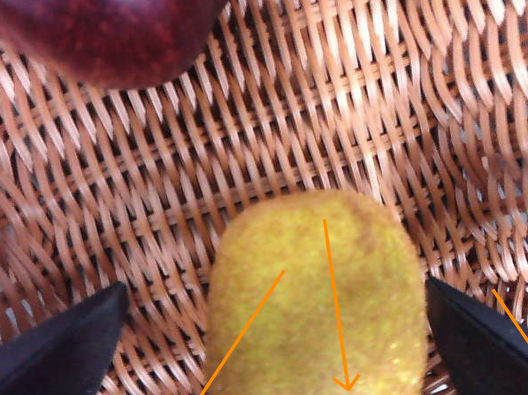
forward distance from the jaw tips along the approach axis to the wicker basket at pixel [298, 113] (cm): 3
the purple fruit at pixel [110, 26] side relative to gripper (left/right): left
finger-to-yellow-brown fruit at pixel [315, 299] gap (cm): 4
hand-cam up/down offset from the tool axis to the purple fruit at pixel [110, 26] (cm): up: 7
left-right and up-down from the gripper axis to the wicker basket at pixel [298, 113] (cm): right: 1, then up: 5
